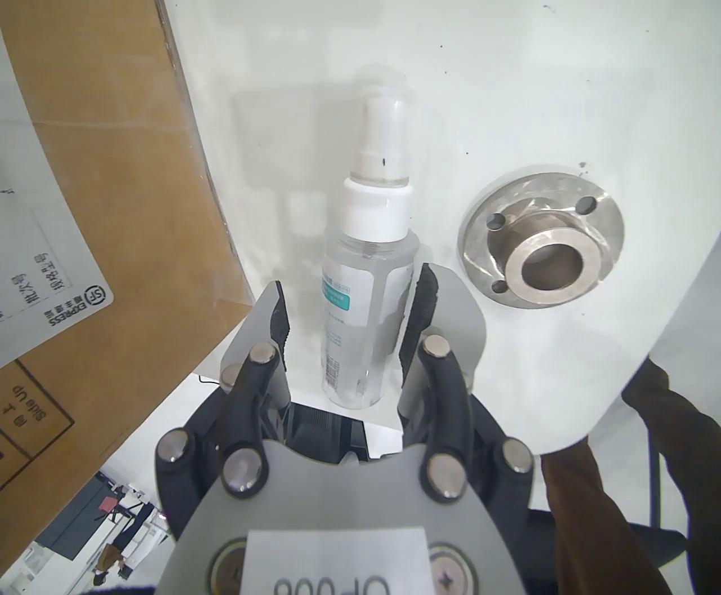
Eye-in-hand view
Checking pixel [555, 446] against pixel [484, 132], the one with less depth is pixel [484, 132].
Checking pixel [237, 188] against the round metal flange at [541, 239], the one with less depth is the round metal flange at [541, 239].
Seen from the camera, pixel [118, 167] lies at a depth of 3.9 inches.
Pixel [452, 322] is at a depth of 3.5 inches.
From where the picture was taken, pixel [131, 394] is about 4.2 inches away.
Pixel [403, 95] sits 3.8 inches from the camera.
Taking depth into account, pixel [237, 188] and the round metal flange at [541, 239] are 5.6 inches apart.
